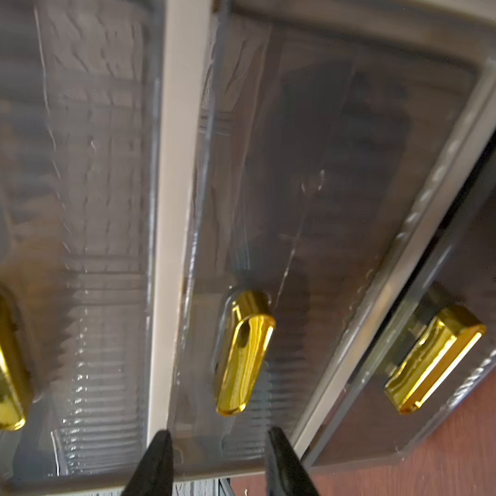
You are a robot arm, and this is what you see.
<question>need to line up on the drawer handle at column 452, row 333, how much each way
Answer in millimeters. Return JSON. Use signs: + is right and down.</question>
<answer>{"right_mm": 74, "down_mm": -25}</answer>
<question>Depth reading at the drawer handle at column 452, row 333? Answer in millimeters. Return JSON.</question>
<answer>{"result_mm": 102}</answer>
